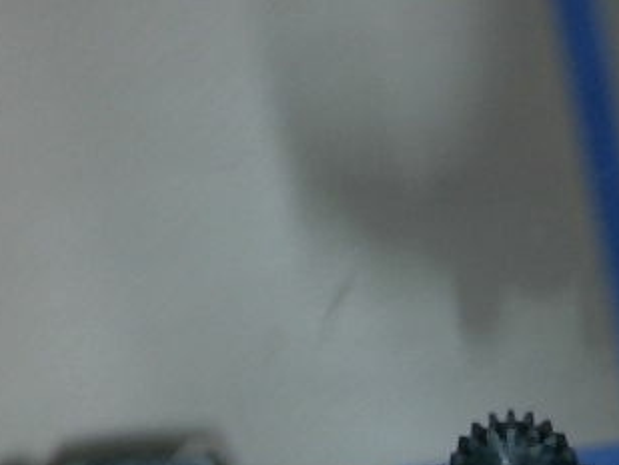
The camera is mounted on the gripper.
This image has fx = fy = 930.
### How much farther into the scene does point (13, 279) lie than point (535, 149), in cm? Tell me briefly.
The depth of point (13, 279) exceeds that of point (535, 149) by 3.2 cm.

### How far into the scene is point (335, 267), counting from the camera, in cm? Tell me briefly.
The estimated depth of point (335, 267) from the camera is 22.0 cm.

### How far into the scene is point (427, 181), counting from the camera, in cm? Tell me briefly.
From the lens, point (427, 181) is about 21.0 cm away.

